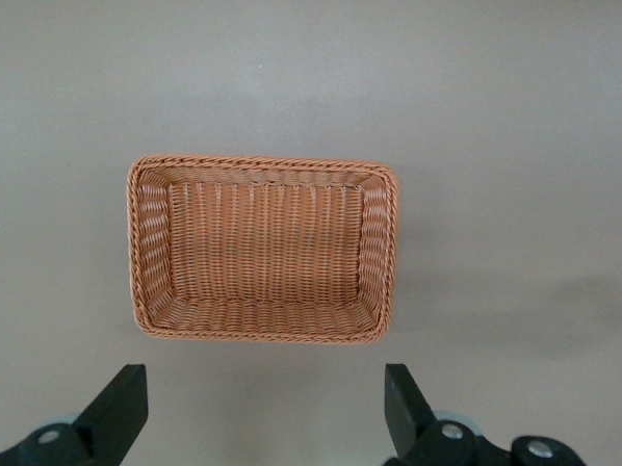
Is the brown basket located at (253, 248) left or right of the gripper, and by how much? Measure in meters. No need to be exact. Left by 0.05m
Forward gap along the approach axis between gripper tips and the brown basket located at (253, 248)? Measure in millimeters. Approx. 412mm
